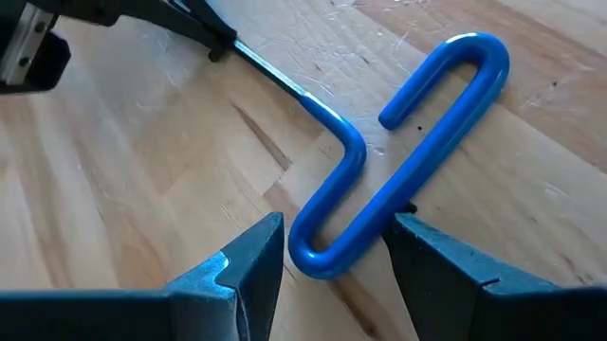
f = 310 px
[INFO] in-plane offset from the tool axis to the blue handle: 2 inches right, then 2 inches up
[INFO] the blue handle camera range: 4 inches
